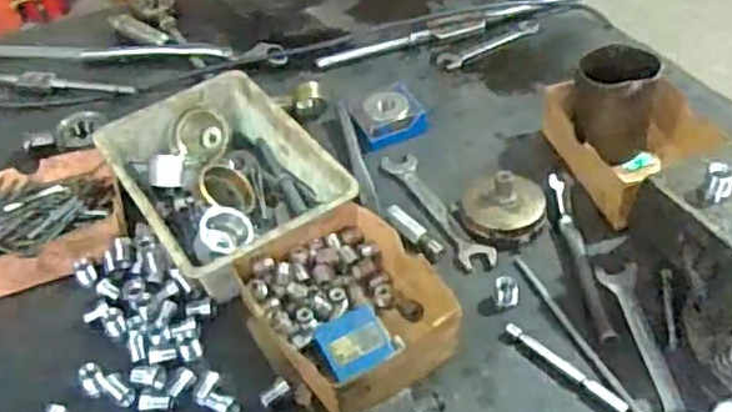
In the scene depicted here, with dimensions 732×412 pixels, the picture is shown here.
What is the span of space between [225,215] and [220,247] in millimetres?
30

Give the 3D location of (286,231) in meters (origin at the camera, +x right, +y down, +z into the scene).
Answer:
(-0.070, 0.022, 0.641)

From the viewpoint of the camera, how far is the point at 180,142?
0.78 meters

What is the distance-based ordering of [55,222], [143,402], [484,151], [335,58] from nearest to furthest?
[143,402] < [55,222] < [484,151] < [335,58]

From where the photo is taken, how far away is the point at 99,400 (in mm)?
583

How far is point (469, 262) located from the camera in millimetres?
673

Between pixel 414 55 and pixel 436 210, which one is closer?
pixel 436 210

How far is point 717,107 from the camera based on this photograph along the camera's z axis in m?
0.80

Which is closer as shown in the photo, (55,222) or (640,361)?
(640,361)

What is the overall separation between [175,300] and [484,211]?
292 millimetres

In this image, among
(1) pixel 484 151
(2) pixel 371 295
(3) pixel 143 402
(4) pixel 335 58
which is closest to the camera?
(3) pixel 143 402

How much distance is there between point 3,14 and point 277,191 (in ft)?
6.50

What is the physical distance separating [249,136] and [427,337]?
1.127 feet

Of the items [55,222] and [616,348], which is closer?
[616,348]

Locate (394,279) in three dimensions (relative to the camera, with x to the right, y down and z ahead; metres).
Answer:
(0.024, 0.063, 0.644)

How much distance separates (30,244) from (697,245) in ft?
1.88

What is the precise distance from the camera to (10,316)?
0.65 meters

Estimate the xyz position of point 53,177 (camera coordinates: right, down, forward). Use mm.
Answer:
(-327, -29, 753)

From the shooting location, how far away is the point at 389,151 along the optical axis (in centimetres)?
78.4

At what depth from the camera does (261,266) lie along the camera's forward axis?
0.63 m

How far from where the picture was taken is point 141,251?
688 millimetres

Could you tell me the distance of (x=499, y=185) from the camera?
0.68 meters

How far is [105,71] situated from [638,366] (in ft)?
2.33
